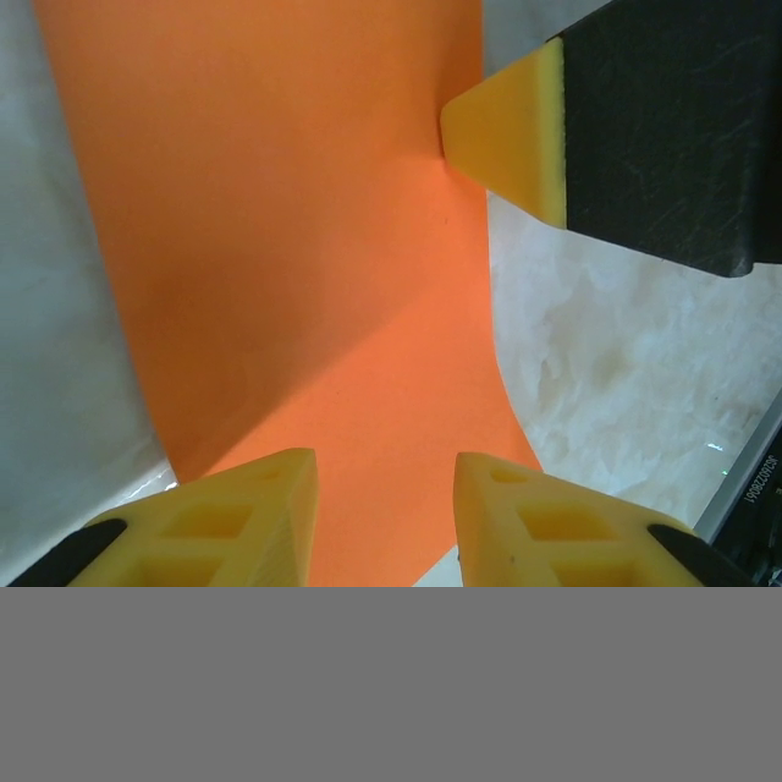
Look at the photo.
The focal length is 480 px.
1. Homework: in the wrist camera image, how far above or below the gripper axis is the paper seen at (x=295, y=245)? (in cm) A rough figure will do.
up by 3 cm
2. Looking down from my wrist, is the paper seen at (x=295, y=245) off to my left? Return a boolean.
true
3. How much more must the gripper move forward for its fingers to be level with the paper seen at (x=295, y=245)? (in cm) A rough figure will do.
4 cm
